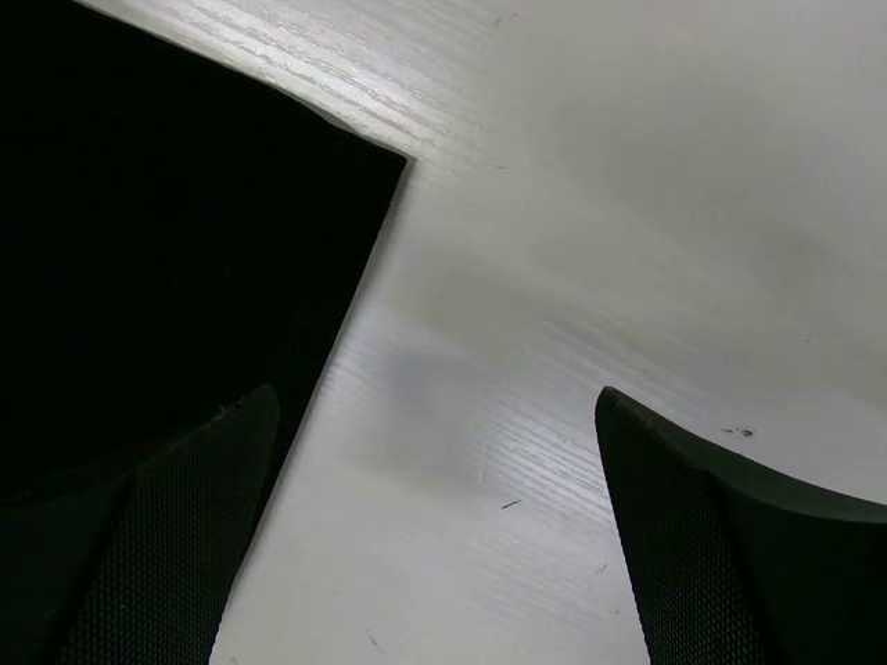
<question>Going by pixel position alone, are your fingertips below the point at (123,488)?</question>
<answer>Nope</answer>
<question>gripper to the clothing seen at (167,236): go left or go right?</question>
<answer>Left</answer>
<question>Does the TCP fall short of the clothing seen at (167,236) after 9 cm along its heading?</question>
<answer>Nope</answer>
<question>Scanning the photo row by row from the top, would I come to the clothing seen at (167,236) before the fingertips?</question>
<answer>Yep</answer>
